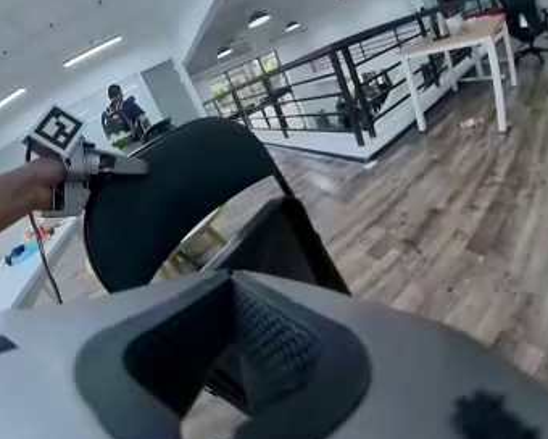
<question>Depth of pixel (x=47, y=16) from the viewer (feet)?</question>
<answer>6.5 ft</answer>
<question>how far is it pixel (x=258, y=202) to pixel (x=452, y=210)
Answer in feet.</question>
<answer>4.9 ft</answer>
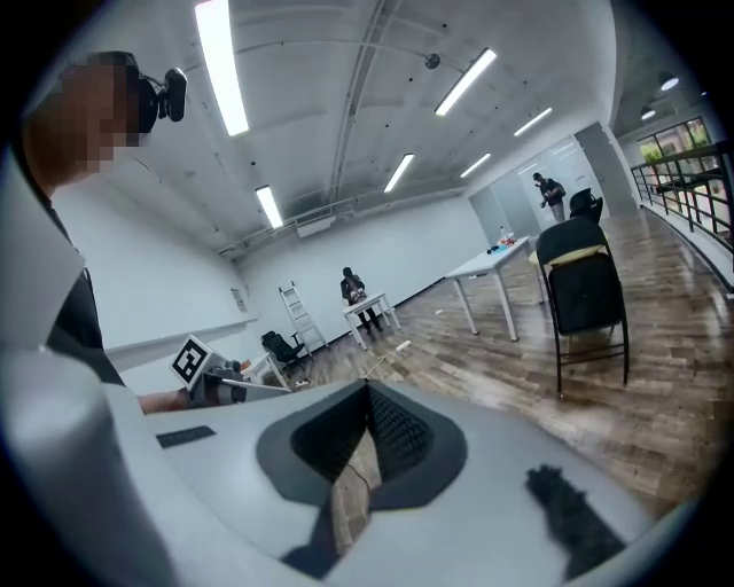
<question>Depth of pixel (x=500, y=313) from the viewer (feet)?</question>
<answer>6.0 ft</answer>
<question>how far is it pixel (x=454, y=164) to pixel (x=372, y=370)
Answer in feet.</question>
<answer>22.9 ft</answer>
